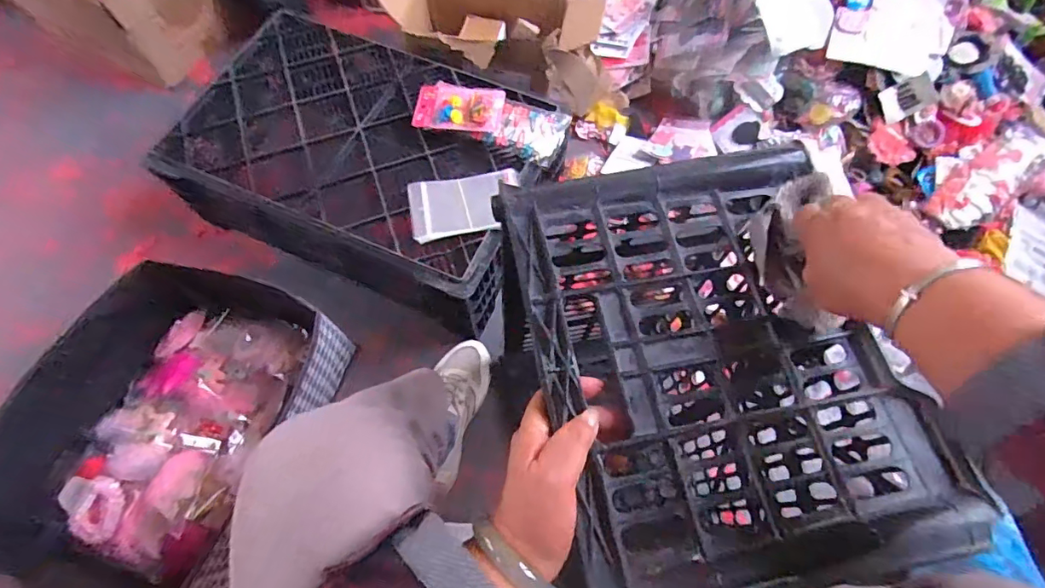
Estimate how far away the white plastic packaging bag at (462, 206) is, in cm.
74.4
